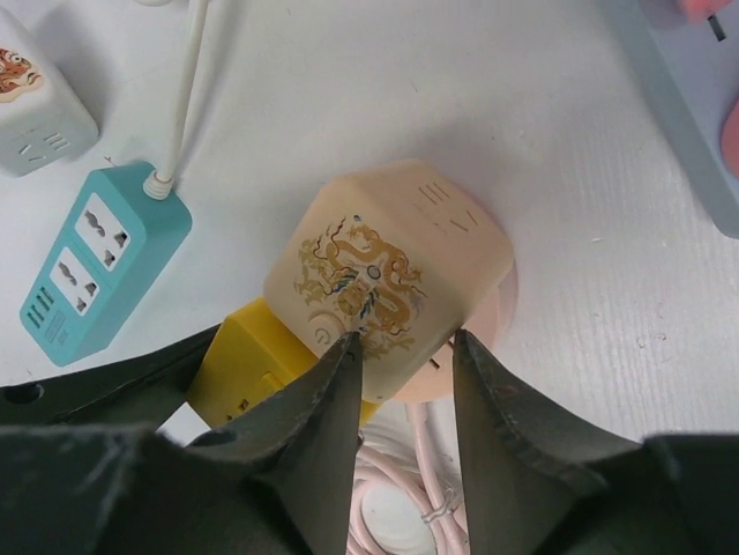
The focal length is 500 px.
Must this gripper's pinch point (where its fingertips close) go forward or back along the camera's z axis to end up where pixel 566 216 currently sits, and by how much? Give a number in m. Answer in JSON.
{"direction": "forward", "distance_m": 0.046}

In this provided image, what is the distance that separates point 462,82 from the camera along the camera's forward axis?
20.1 centimetres

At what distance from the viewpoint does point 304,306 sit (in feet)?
0.51

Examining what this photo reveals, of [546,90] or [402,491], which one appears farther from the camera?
[402,491]

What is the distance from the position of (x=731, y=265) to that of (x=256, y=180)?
0.716 ft

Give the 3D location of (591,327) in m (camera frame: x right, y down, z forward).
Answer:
(0.094, 0.021, 0.203)

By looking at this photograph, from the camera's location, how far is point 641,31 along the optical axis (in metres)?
0.14

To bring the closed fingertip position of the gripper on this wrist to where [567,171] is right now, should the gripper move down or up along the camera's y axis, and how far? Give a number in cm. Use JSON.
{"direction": "up", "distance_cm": 6.0}

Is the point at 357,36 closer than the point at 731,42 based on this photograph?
No

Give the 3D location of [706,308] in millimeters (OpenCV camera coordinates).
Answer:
(129, 12, 180)

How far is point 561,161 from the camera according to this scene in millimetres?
190

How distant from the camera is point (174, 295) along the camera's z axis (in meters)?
0.32

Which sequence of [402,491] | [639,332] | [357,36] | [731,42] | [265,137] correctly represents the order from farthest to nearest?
[402,491], [265,137], [357,36], [639,332], [731,42]

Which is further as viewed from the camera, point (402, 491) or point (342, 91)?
point (402, 491)

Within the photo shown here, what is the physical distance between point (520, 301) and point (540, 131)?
0.07 m

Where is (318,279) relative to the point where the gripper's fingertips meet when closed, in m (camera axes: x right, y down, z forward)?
(-0.026, -0.018, 0.001)

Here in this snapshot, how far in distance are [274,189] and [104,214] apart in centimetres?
9.7

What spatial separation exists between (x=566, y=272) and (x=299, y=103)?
0.477ft

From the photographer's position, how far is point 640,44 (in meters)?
0.14

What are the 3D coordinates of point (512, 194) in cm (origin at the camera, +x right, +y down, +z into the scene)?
(5.9, -3.5, 20.3)

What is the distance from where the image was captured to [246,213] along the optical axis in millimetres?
274

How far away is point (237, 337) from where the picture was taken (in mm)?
172

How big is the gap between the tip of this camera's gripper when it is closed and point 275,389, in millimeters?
50

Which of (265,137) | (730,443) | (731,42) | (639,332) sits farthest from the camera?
(265,137)

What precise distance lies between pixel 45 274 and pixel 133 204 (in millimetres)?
101

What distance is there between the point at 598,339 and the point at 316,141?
157 mm

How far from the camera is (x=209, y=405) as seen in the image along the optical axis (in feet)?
0.63
